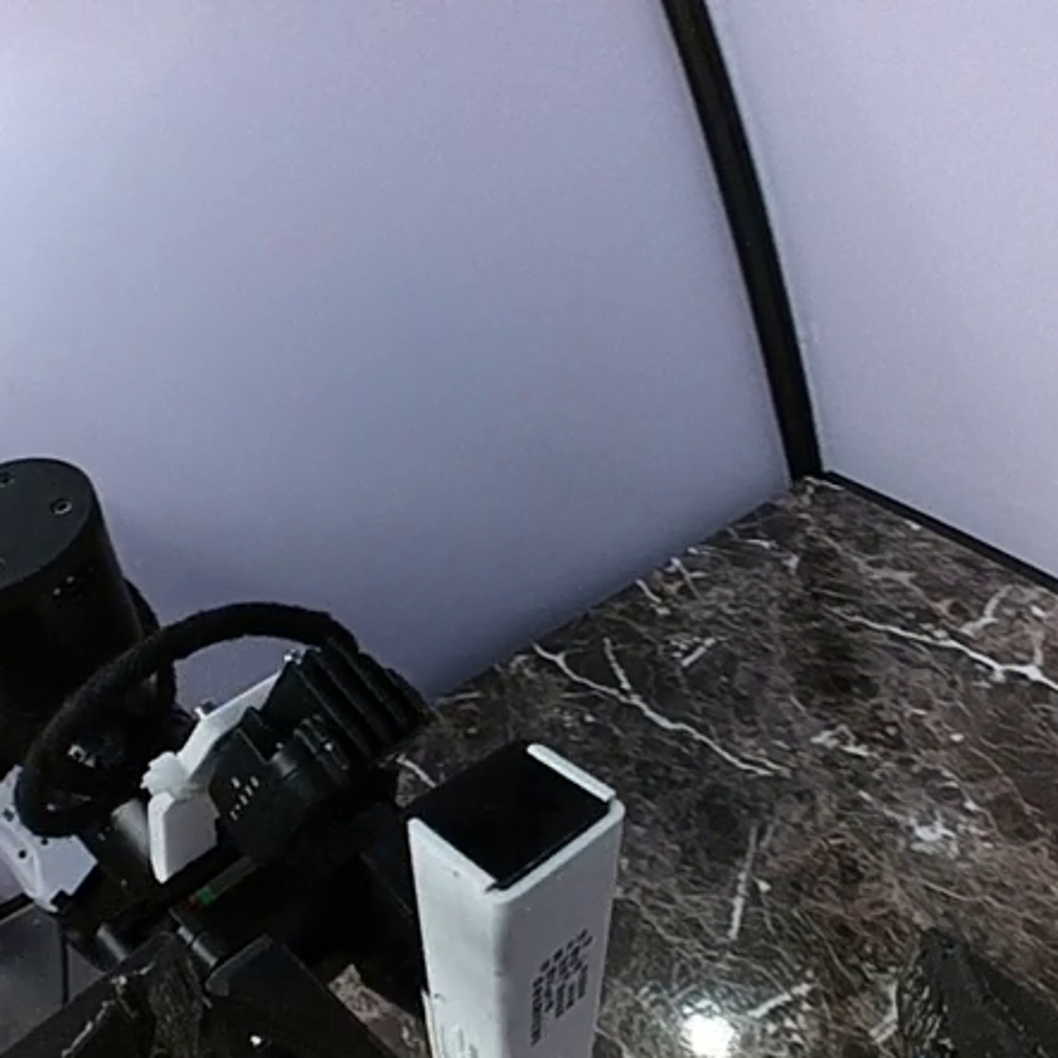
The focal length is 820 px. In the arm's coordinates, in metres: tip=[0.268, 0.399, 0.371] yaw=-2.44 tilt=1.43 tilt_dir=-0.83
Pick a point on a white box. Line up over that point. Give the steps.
White box: at (512, 958)
Spot straight below the gripper: below the picture
Error right in the picture ≈ -0.013 m
Error up in the picture ≈ 0.019 m
Picture right, in the arm's axes = (cos(yaw), sin(yaw)) = (cos(-2.44), sin(-2.44)) = (-0.764, -0.645)
Picture up, in the arm's axes = (-sin(yaw), cos(yaw)) = (0.645, -0.764)
Move = error right × picture right + error up × picture up = -0.013 × (-0.764, -0.645) + 0.019 × (0.645, -0.764) = (0.022, -0.006) m
New position = tip + move = (0.268, 0.399) + (0.022, -0.006) = (0.290, 0.393) m
Length of the move = √(0.022² + (-0.006)²) = 0.023 m
Already lined up (within 0.02 m)? 0.023 ≥ 0.02, so no
